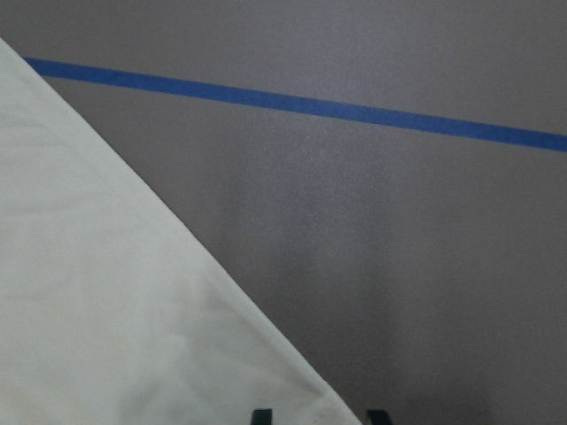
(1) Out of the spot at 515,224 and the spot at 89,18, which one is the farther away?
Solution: Farther: the spot at 89,18
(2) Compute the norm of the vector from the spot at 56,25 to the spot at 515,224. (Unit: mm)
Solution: Straight line: 268 mm.
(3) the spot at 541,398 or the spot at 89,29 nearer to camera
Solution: Going with the spot at 541,398.
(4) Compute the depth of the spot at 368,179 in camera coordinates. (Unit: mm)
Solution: Its depth is about 200 mm.
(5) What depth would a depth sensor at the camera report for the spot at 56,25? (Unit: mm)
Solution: About 235 mm.
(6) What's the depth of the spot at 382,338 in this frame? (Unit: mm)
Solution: Around 171 mm.
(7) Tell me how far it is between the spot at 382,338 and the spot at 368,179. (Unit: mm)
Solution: Just about 75 mm.
